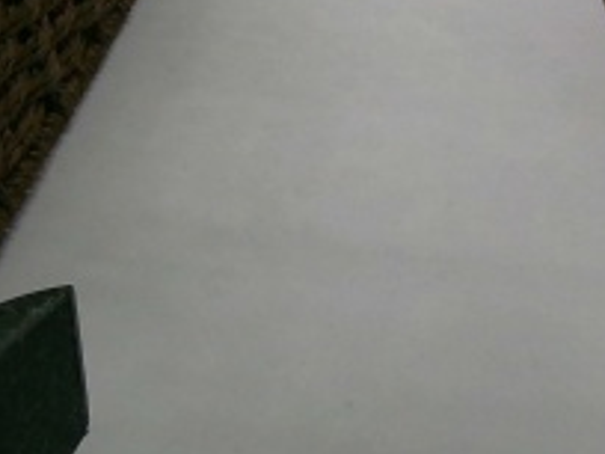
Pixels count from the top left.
> Find the real distance, not the image one, between point (306, 449) and point (410, 117). Use inches. Round it. Write numbers in words.
Five inches
> Which one is farther, camera-wise: point (410, 117) or point (410, 330)?
Point (410, 117)
> what is distance between point (410, 330) and point (570, 176)
Use inches. Round it. Write numbers in words.
Four inches
> Which sits closer to the camera, point (158, 28) or point (446, 431), in this frame?
Point (446, 431)
> Which one is farther, camera-wise: point (570, 176) or point (564, 31)?
Point (564, 31)
> Any idea how far point (446, 431) is from point (564, 31) in inches? Round it. Write numbers in words.
Eight inches
> i need the depth for point (306, 449)
Use inches. Round it. Write numbers in words.
Six inches
